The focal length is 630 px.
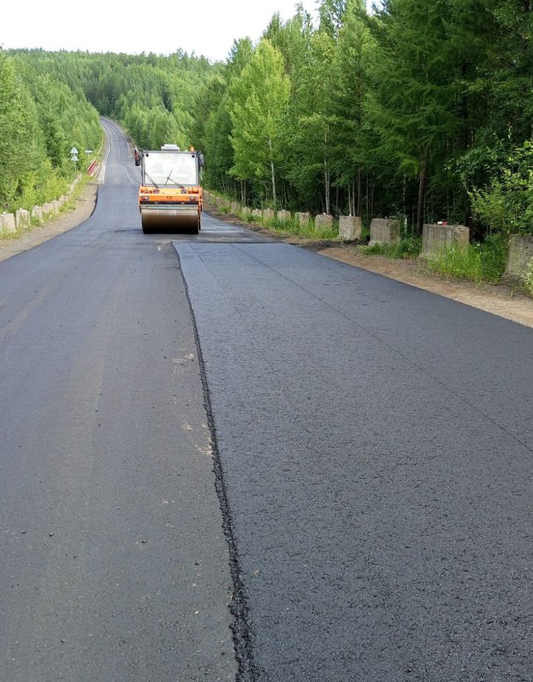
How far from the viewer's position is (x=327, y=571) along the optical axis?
279 centimetres

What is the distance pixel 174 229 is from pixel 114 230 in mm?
4345

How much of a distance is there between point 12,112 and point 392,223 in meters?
28.4

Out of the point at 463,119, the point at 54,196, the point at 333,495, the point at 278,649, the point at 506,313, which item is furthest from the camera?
the point at 54,196

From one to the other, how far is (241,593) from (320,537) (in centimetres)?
58

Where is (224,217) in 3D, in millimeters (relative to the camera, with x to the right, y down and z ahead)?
(-3027, -9093, 46091)

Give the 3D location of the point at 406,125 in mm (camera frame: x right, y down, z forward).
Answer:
(3312, -5115, 14794)

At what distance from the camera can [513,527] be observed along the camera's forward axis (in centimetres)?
313

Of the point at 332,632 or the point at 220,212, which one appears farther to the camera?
the point at 220,212

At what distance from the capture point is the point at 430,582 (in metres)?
2.70

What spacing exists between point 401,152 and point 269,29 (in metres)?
40.0

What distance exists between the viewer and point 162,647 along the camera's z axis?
2336 millimetres

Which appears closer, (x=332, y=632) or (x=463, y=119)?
(x=332, y=632)

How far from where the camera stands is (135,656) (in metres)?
2.30

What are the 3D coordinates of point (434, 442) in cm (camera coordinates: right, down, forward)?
(115, 69, 423)

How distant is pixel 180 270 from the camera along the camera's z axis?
13514 mm

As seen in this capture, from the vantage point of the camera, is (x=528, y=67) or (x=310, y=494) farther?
(x=528, y=67)

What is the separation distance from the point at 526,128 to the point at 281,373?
9.63 m

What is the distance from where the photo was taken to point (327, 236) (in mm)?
23775

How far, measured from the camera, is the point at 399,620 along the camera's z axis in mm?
2455

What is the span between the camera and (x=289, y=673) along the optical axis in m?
2.19

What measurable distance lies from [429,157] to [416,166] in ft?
1.17

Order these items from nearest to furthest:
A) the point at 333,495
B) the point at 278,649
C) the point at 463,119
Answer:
the point at 278,649, the point at 333,495, the point at 463,119
